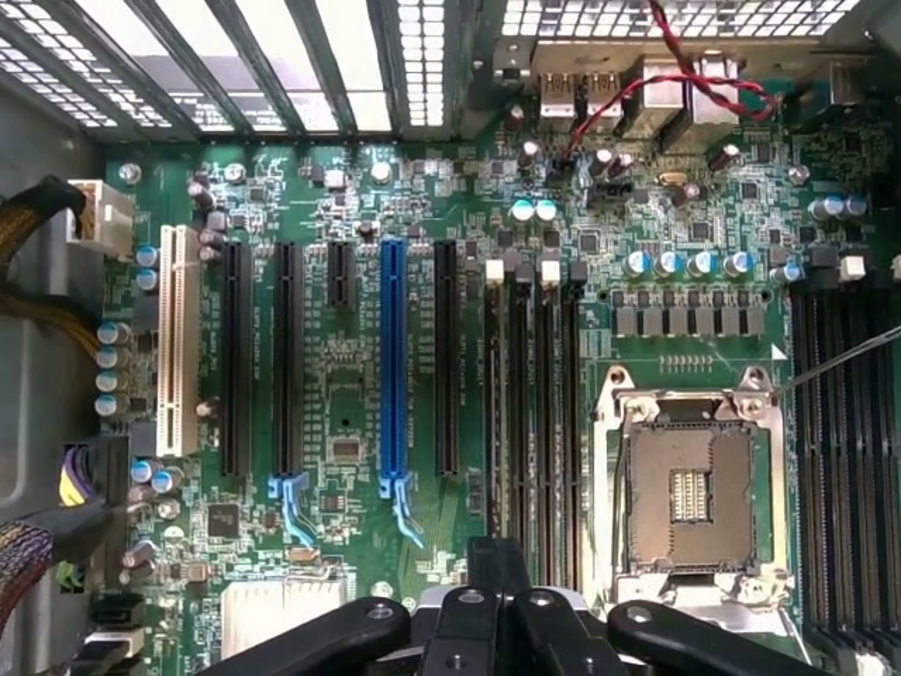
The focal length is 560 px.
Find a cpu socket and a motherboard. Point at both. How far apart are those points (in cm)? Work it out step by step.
Cpu socket: pixel (693, 493), depth ≈ 21.8 cm
Motherboard: pixel (354, 354), depth ≈ 21.9 cm
Gap in the image plane ≈ 14.5 cm
Depth gap = 21.9 - 21.8 = 0.1 cm
Total distance = √(gap in the image plane² + depth gap²) = √(14.5² + 0.1²) = 14.5 cm
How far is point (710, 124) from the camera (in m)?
0.20
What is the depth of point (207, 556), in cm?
21.4
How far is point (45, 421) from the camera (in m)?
0.20
